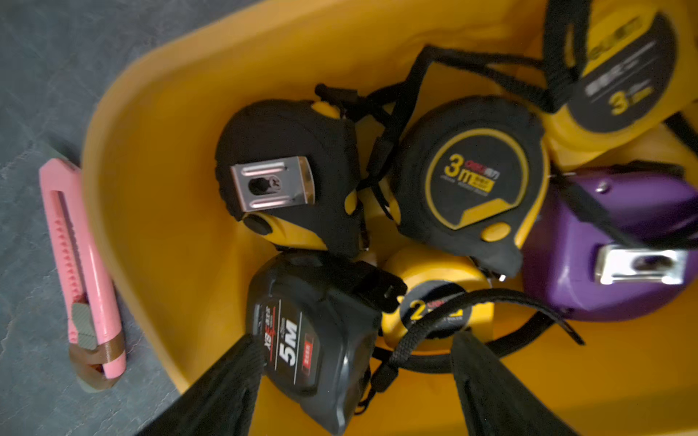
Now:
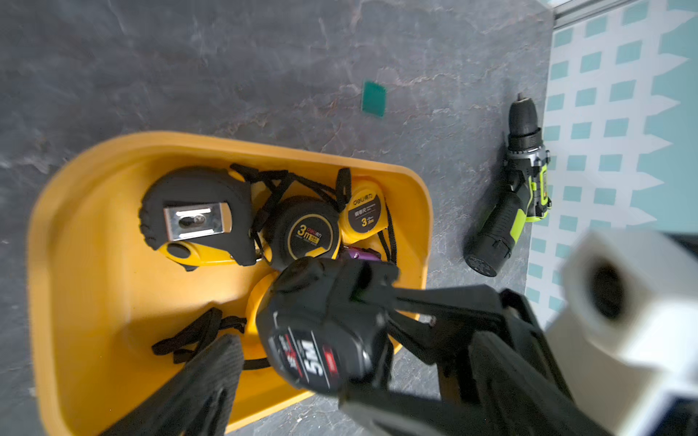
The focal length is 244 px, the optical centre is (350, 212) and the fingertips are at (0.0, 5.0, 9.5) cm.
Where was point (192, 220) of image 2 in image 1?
[268, 183]
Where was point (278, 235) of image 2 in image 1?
[408, 179]
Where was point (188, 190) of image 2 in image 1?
[257, 140]
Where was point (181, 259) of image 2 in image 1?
[264, 236]
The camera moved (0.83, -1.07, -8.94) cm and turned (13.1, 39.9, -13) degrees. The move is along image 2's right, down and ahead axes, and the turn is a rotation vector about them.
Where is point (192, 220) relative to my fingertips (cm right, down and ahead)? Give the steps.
Same point in image 1: (268, 183)
Lens distortion: small
Corrected for the turn = (268, 183) rotated by (-13.1, -39.9, 13) degrees = (-28, 180)
Disparity in x = -28 - 192 = -220 px
Pixels from centre = -28 - 350 = -378 px
Depth = (focal length * move right - pixels from centre * move ahead) / disparity = (244 * 0.83 - (-378) * (-8.94)) / (-220) = (202.52 - 3379.32) / (-220) = -3176.8 / (-220) = 14.4 cm
Right of the camera = (x - centre x) * depth / focal length = (192 - 350) * 14.4 / 244 = -9.3 cm
Down from the camera = (y - centre y) * depth / focal length = (220 - 212) * 14.4 / 244 = 0.5 cm
From the fingertips = (right, down, depth) - fingertips = (-9.3, 0.5, 14.4) - (0.0, 5.0, 9.5) = (-9.3, -4.5, 4.9) cm
Between the fingers? no
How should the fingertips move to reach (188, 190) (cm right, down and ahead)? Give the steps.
Same point in image 1: (257, 140)
Lens distortion: small
Corrected for the turn = (257, 140) rotated by (-13.1, -39.9, 13) degrees = (-18, 107)
Disparity in x = -18 - 188 = -206 px
Pixels from centre = -18 - 350 = -368 px
Depth = (focal length * move right - pixels from centre * move ahead) / disparity = (244 * 0.83 - (-368) * (-8.94)) / (-206) = (202.52 - 3289.92) / (-206) = -3087.4 / (-206) = 15.0 cm
Right of the camera = (x - centre x) * depth / focal length = (188 - 350) * 15.0 / 244 = -10.0 cm
Down from the camera = (y - centre y) * depth / focal length = (190 - 212) * 15.0 / 244 = -1.4 cm
From the fingertips = (right, down, depth) - fingertips = (-10.0, -1.4, 15.0) - (0.0, 5.0, 9.5) = (-10.0, -6.4, 5.5) cm
Between the fingers? no
